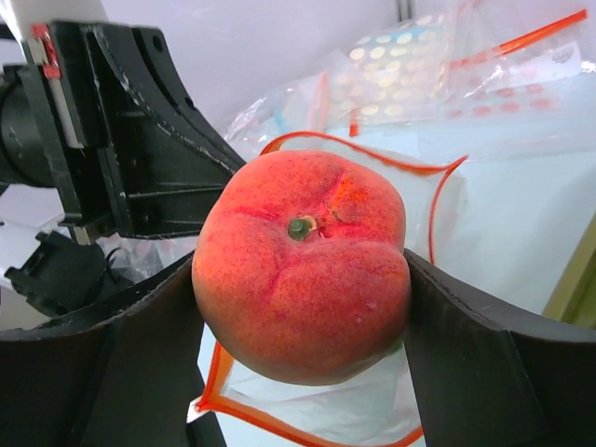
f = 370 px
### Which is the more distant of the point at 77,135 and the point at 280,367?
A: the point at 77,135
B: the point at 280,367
A

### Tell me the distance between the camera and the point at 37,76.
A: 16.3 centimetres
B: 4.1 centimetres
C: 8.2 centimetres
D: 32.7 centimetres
A

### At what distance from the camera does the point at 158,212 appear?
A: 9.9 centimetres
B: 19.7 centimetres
B

